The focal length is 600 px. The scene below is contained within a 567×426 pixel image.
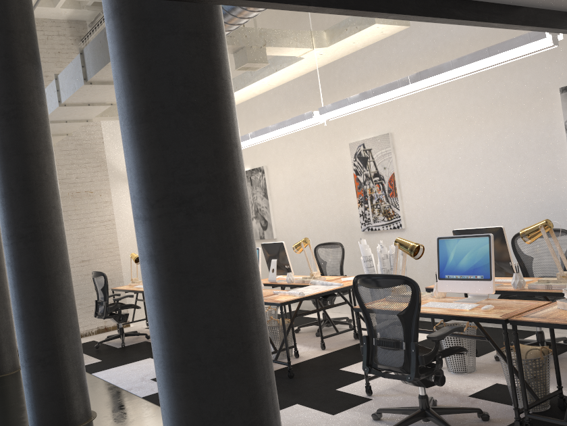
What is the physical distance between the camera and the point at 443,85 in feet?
22.1

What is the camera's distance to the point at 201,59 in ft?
8.19

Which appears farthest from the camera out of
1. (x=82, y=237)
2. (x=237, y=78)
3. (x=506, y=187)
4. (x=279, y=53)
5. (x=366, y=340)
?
(x=82, y=237)

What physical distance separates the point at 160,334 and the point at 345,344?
445 cm

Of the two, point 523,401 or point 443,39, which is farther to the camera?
point 443,39

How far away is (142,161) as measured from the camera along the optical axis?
2485 mm

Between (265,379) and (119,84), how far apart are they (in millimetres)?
1415

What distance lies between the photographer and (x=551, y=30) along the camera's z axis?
2714 mm

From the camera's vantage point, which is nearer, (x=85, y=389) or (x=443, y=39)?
(x=85, y=389)

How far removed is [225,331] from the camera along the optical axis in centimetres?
247

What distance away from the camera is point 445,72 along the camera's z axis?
4.67m

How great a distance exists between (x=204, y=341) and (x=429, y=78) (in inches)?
129

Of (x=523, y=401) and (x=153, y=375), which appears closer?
(x=523, y=401)

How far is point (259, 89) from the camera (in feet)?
24.4

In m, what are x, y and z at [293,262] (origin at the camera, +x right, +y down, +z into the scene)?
(0.15, 0.78, 9.40)

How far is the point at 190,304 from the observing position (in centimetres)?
245

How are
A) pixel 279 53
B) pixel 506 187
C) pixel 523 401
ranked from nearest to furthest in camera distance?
pixel 523 401 < pixel 279 53 < pixel 506 187

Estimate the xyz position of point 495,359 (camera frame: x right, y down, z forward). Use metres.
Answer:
(1.85, 1.28, 5.32)

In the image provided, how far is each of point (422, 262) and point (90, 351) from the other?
471 centimetres

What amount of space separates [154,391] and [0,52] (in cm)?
341

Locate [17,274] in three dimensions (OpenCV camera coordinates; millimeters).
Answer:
(-2249, 516, 4967)

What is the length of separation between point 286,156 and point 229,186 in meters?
6.73

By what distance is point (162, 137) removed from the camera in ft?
8.02
